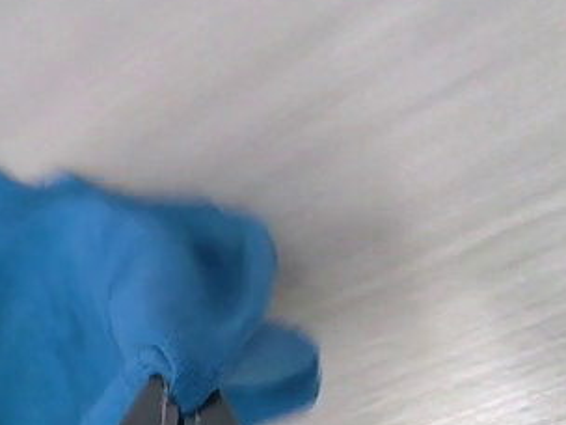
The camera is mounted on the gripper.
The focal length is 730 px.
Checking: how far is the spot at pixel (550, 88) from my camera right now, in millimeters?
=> 407
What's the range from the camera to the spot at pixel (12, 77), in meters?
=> 0.568
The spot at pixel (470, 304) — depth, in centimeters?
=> 40.2
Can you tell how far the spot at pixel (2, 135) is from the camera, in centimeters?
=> 56.2
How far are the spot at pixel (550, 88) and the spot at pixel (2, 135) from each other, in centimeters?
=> 39.0
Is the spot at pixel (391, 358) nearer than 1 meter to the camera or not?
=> Yep
